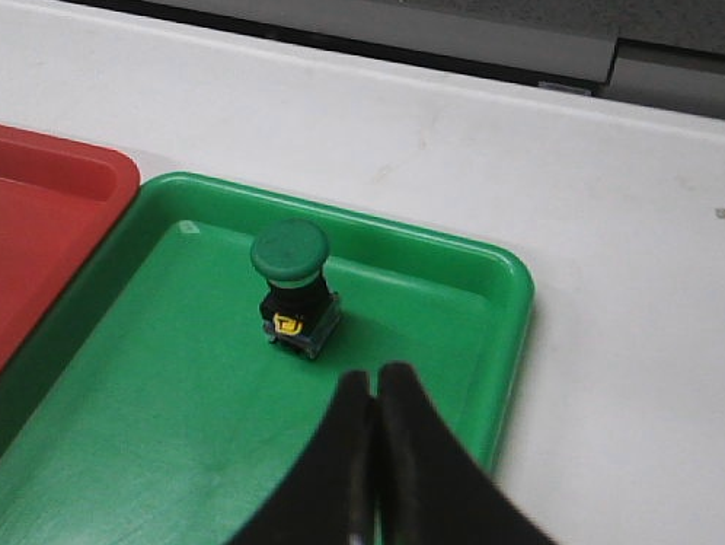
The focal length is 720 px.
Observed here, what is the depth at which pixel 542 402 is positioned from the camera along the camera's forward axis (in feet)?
1.24

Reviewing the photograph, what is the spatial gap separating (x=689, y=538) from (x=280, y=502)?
317 mm

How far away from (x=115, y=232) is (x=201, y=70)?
194 mm

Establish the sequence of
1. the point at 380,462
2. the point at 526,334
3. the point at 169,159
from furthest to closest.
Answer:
the point at 169,159, the point at 526,334, the point at 380,462

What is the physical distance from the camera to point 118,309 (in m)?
0.42

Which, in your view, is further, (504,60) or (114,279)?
(504,60)

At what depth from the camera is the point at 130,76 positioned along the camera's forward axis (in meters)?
0.56

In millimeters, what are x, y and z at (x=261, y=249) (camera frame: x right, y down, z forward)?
(-49, -11, 344)

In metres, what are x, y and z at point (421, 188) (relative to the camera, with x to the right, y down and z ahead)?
(0.039, -0.056, 0.475)

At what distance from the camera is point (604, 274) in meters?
0.43

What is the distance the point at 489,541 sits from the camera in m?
0.07

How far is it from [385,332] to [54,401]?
0.18 m

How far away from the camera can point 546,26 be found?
501mm

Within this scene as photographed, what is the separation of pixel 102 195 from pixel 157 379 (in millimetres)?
143

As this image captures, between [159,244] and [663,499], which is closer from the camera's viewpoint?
[663,499]

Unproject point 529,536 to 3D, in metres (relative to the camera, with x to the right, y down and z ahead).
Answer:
(0.016, 0.025, 0.070)

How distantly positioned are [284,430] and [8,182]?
267 millimetres

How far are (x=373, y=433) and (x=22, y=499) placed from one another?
0.32 meters

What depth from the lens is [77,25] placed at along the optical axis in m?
0.60

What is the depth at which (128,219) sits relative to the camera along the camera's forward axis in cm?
43.1

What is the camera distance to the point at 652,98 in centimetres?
52.4

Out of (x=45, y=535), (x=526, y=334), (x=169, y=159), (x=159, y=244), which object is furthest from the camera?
(x=169, y=159)

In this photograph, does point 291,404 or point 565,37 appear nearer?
point 291,404
